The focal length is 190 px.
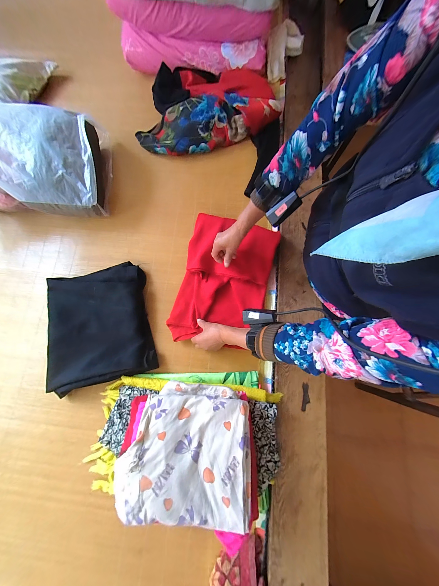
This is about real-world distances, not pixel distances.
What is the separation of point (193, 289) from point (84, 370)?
0.364 m

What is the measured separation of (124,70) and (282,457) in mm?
1491

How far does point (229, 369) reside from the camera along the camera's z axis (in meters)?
0.519

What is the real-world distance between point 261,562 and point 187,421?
0.378 meters

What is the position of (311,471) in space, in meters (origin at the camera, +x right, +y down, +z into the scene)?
(0.225, 0.434, 0.451)

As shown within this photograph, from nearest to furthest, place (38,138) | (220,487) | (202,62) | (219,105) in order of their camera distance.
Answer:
(220,487), (38,138), (219,105), (202,62)

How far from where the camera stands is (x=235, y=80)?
648 mm

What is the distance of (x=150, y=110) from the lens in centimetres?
72.3

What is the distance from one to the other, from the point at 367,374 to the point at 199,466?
0.368m

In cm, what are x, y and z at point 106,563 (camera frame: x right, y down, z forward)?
(-26.8, 63.9, 43.9)

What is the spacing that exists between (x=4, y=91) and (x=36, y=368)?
99.6 cm

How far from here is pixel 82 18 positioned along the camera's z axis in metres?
0.806

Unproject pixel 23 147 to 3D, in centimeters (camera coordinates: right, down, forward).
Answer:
(-53.9, -39.9, 50.9)

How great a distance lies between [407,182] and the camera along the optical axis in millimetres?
170

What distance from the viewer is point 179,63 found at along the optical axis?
28.13 inches

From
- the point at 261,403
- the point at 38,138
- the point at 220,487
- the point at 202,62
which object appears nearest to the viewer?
the point at 220,487

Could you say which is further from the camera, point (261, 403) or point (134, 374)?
point (134, 374)

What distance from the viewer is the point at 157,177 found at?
667mm

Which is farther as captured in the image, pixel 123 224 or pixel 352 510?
pixel 352 510

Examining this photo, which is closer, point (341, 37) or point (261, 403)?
point (261, 403)

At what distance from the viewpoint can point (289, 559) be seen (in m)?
0.420

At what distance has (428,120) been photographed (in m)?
0.157

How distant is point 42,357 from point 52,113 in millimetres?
722
